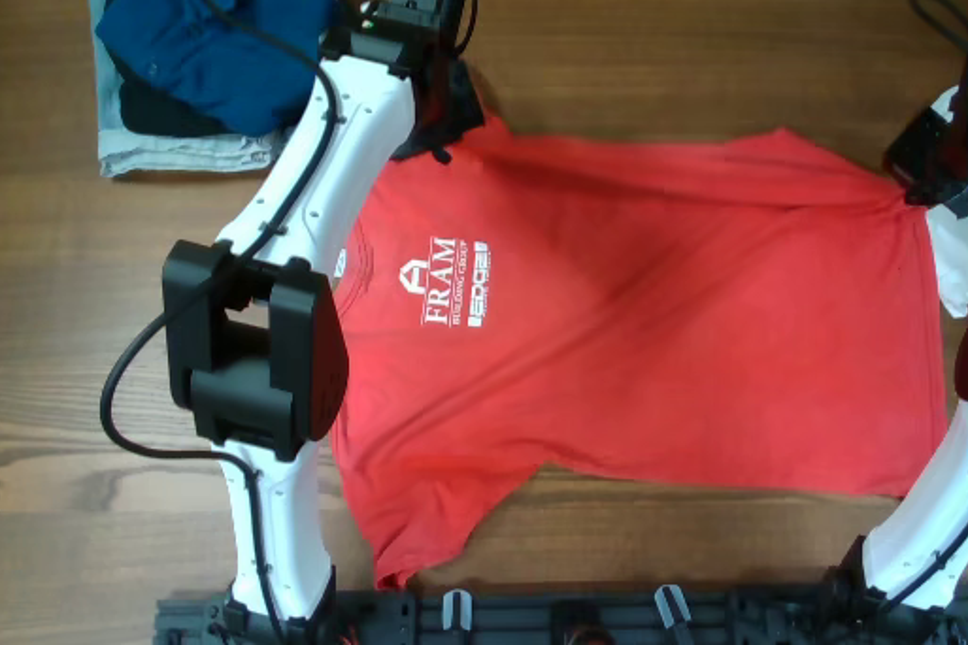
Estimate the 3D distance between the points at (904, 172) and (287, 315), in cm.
63.8
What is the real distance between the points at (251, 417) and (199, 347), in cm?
5.4
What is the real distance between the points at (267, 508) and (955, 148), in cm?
64.0
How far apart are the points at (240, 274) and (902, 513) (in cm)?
51.2
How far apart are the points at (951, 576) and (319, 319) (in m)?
0.500
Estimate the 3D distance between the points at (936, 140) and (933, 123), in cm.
5.6
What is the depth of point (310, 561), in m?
0.662
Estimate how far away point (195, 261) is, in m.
0.488
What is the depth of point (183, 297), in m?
0.490
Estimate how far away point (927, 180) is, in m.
0.839
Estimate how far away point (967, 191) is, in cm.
84.4
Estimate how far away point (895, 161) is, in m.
0.851
